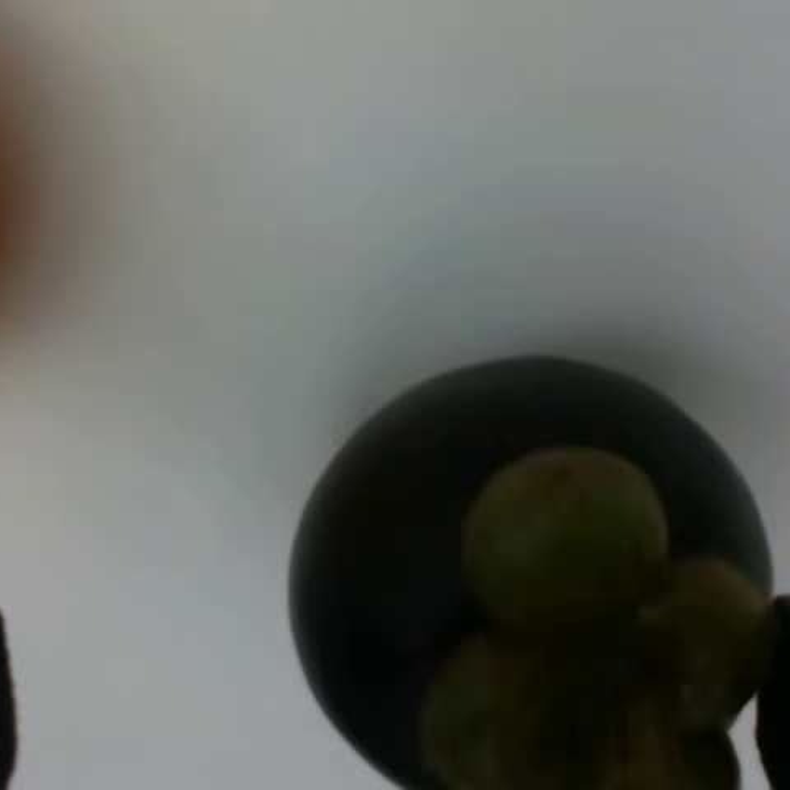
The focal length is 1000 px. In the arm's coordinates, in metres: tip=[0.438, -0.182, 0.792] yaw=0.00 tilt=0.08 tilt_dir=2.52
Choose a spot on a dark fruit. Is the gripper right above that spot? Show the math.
Dark fruit: at (539, 578)
Where the gripper would land: (380, 611)
Gap right in the picture: about 0.018 m
Gap up in the picture: about 0.011 m
Picture right, in the arm's axes = (cos(yaw), sin(yaw)) = (cos(0.00), sin(0.00)) = (1.000, 0.000)
Picture up, in the arm's axes = (-sin(yaw), cos(yaw)) = (0.000, 1.000)
Move = gap right * picture right + gap up * picture up = 0.018 * (1.000, 0.000) + 0.011 * (0.000, 1.000) = (0.018, 0.011) m
New position = tip + move = (0.438, -0.182) + (0.018, 0.011) = (0.456, -0.171) m
Length of the move = sqrt(0.018^2 + 0.011^2) = 0.021 m
Lined up (within 0.02 m)? 0.021 >= 0.02, so no
